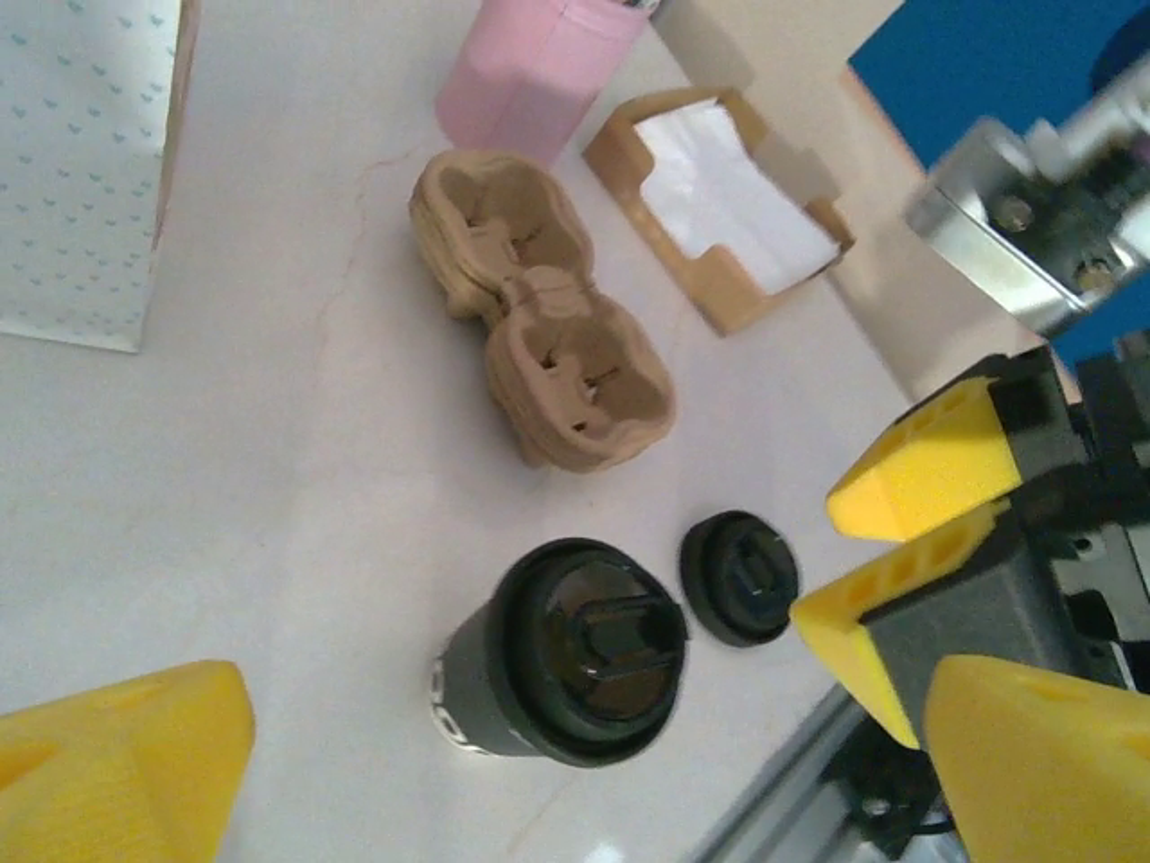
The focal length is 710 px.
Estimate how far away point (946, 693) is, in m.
0.09
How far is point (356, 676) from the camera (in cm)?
33.3
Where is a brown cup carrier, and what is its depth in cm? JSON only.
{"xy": [539, 304], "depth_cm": 41.4}
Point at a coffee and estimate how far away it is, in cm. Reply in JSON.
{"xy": [566, 657], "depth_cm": 25.9}
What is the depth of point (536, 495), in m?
0.43
